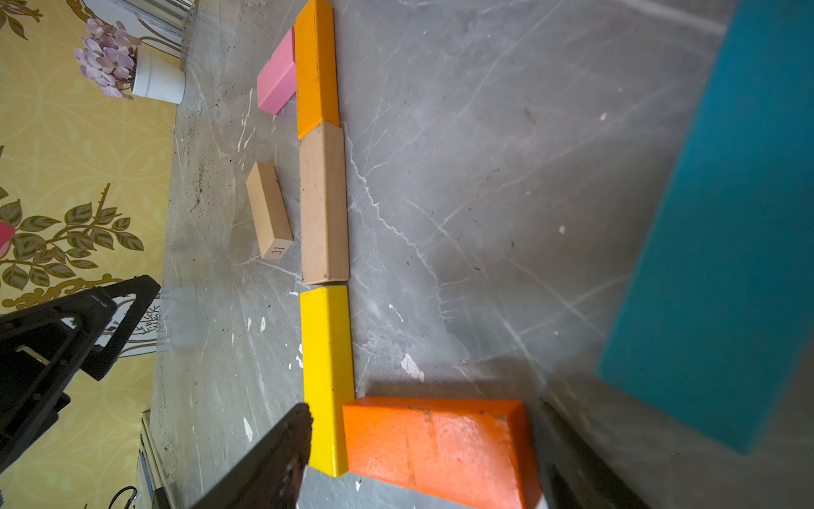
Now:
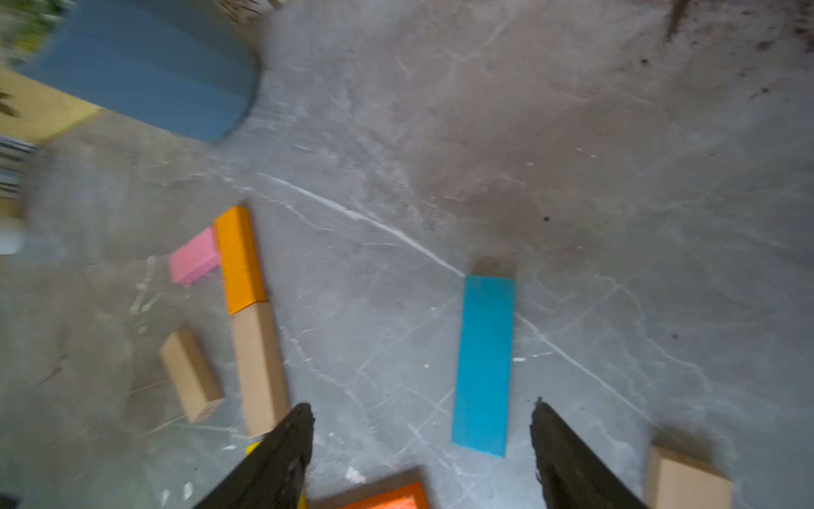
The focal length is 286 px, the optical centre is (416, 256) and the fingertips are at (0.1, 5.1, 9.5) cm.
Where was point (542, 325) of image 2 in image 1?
out of view
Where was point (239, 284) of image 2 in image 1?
[309, 99]
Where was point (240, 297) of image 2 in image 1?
[309, 116]
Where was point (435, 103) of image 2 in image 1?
out of view
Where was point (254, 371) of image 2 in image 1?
[313, 208]
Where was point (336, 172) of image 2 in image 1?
out of view
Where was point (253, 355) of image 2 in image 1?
[314, 188]
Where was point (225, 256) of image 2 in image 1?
[299, 65]
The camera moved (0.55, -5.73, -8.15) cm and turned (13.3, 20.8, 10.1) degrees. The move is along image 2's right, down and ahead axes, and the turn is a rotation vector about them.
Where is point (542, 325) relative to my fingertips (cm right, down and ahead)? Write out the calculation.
Same point in image 1: out of view, so can't triangulate
Estimated depth ~ 17.0 cm
Right of the camera ~ 7.5 cm
Down from the camera ~ 3.8 cm
From the fingertips = (right, down, depth) - fingertips = (7.5, 3.8, 17.0) - (0.1, 5.1, 9.5) = (7.4, -1.3, 7.5) cm
If I closed now, would that point be between the fingertips? no
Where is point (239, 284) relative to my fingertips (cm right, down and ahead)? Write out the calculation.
Same point in image 1: (309, 99)
Lens distortion: small, but non-square pixels can throw off triangulation
Estimated depth ~ 24.3 cm
Right of the camera ~ -15.1 cm
Down from the camera ~ 2.2 cm
From the fingertips = (right, down, depth) - fingertips = (-15.1, 2.2, 24.3) - (0.1, 5.1, 9.5) = (-15.2, -2.9, 14.8) cm
If I closed now, would that point be between the fingertips? no
